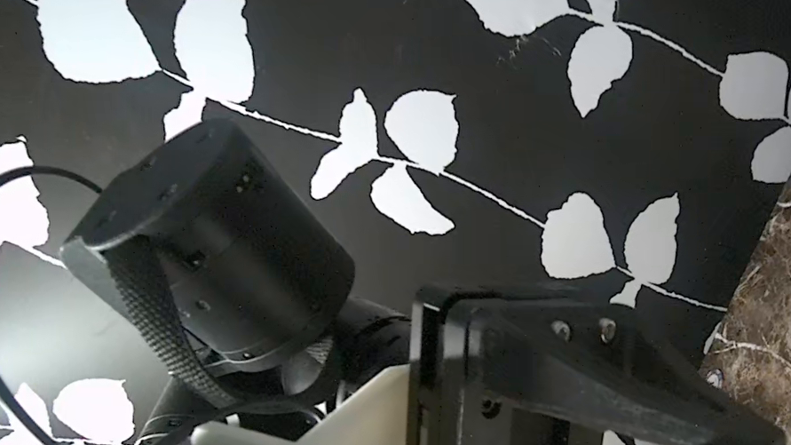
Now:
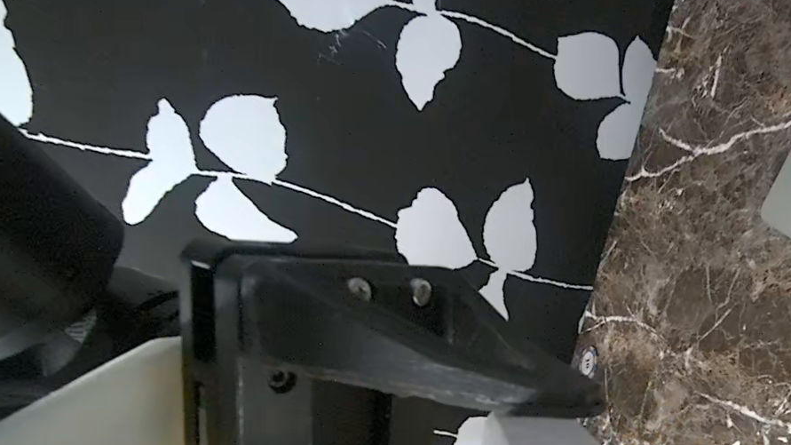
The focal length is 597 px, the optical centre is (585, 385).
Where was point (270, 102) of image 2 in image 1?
[449, 99]
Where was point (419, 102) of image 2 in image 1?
[583, 109]
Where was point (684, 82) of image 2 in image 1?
out of view
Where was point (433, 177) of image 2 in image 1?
[585, 182]
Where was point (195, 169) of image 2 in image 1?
[376, 154]
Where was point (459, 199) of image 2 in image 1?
[606, 206]
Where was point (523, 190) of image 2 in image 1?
[670, 204]
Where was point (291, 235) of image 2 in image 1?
[449, 225]
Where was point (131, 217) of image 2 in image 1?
[317, 192]
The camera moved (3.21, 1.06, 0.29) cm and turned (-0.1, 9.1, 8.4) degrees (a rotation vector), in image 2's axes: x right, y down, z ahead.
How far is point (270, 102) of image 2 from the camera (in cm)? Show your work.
Match in image 1: (449, 99)
Lens distortion: small, but non-square pixels can throw off triangulation
Depth by eye ≈ 59.1 cm
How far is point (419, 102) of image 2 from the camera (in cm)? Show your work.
Match in image 1: (583, 109)
Lens distortion: small, but non-square pixels can throw off triangulation
Depth by eye ≈ 65.0 cm
